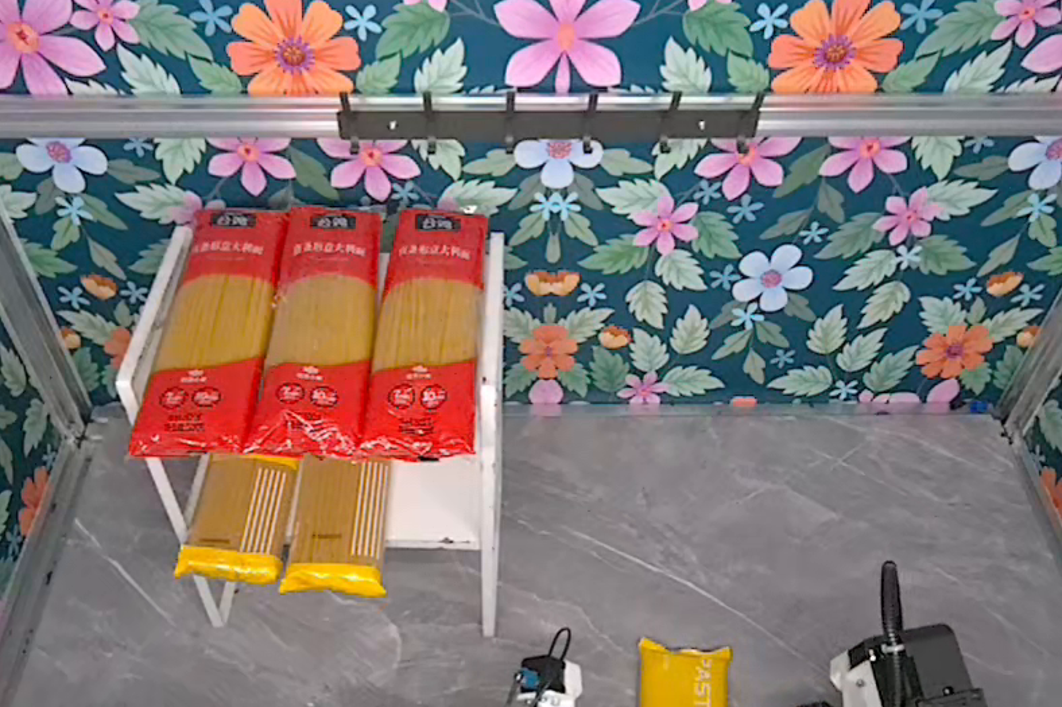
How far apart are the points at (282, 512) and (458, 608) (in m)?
0.24
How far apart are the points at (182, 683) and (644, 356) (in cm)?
65.1
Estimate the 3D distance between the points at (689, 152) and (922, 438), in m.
0.47
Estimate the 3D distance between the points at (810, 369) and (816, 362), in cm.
1.1
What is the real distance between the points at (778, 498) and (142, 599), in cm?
72.5
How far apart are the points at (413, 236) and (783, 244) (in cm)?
45.2
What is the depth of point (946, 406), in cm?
126.3
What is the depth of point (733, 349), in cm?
120.7
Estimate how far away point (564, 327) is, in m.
1.18
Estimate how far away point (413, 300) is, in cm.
81.6
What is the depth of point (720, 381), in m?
1.24
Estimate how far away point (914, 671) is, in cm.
71.1
